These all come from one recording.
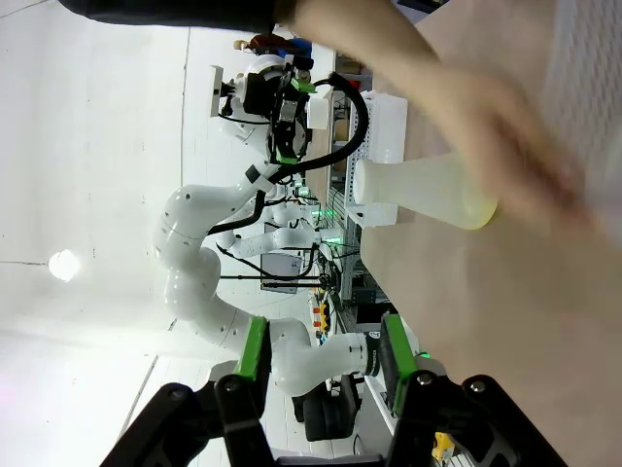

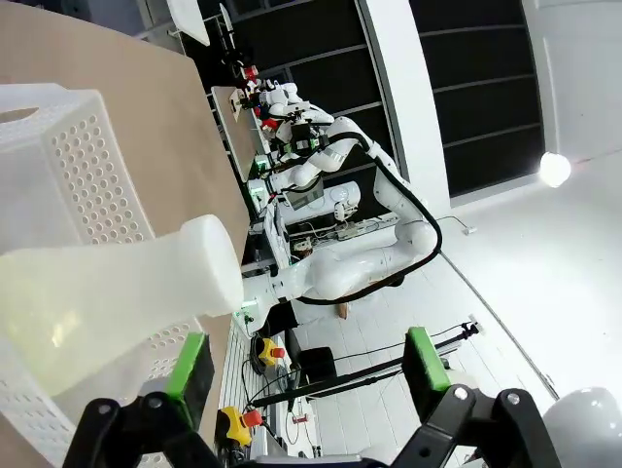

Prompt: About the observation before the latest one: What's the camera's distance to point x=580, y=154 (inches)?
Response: 9.8 inches.

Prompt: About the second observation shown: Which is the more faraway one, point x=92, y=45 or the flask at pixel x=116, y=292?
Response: Point x=92, y=45.

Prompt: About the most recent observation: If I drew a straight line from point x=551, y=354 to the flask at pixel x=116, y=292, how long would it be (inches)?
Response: 146.7 inches.

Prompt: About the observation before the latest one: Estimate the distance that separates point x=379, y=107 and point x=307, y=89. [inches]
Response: 12.4 inches.

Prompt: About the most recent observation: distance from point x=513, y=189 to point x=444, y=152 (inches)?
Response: 62.6 inches.

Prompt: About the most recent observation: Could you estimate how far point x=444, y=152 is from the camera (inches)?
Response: 204.2 inches.

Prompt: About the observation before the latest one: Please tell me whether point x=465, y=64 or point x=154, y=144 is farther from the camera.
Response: Point x=154, y=144.

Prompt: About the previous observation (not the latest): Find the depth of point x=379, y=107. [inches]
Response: 25.5 inches.

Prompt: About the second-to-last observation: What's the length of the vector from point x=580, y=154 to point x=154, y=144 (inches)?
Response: 163.0 inches.

